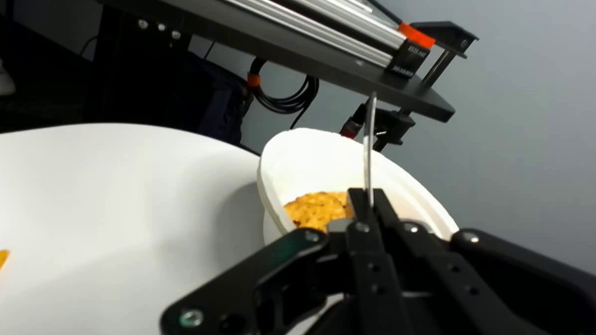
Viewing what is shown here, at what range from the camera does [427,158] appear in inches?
59.74

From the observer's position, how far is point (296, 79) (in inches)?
46.67

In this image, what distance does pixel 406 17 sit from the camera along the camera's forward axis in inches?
51.03

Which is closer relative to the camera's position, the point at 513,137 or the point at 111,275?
the point at 111,275

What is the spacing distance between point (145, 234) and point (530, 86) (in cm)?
144.4

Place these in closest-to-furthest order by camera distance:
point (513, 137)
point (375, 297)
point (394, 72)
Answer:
1. point (375, 297)
2. point (394, 72)
3. point (513, 137)

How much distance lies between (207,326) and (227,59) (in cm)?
136.5

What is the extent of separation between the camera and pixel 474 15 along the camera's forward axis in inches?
48.59

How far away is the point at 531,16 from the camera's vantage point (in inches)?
46.80

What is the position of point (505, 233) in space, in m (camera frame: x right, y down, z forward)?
(0.903, 0.289, 1.584)

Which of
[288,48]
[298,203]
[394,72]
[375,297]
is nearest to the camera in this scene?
[375,297]

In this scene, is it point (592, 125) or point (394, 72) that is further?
point (592, 125)

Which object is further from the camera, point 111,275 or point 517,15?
point 517,15

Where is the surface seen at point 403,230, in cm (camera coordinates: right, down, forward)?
(3.7, 2.2, 12.7)

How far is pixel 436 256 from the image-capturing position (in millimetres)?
104

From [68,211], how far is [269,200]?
0.110m

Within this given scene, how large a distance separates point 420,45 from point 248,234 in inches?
10.99

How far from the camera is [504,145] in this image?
1406 mm

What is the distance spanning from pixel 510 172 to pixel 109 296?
1.581 meters

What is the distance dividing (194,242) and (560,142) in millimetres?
1532

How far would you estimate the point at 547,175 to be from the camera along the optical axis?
4.637ft

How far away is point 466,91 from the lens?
1.355m

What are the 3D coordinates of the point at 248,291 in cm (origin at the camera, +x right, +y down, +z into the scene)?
(-1.3, 3.2, 9.4)
